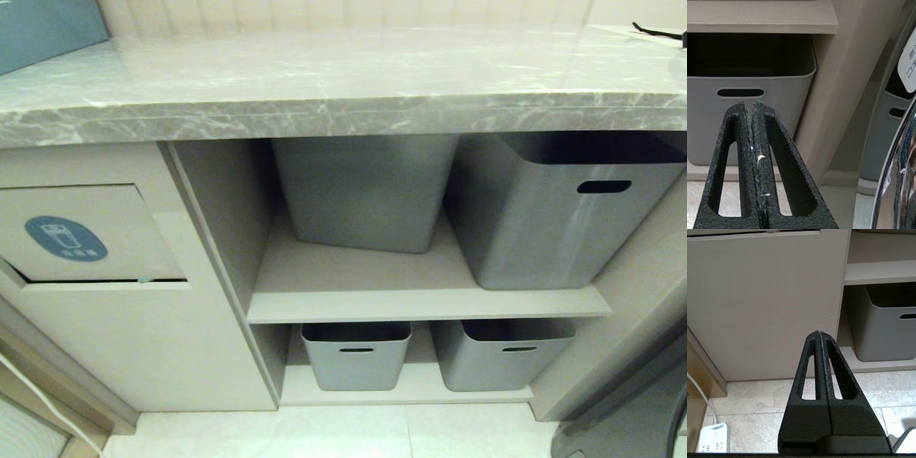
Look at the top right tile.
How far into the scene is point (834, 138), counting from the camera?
The depth is 60.4cm.
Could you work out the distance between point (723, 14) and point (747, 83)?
Roughly 12.6cm.
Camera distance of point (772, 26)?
Close to 48.7cm.
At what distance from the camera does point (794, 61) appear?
It's 71.8cm away.
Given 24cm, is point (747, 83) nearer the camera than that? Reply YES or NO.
NO.
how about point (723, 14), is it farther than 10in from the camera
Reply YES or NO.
YES.
